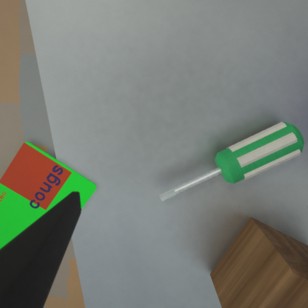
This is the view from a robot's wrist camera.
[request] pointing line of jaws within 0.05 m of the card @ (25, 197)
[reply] no
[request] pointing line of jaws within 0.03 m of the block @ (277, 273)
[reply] no
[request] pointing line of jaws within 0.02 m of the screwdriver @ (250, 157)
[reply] no
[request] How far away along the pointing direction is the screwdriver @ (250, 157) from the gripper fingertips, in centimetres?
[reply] 3.5 cm
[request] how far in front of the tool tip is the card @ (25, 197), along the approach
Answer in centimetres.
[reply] 4.9 cm
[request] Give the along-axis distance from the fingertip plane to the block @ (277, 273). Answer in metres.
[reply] 0.007 m
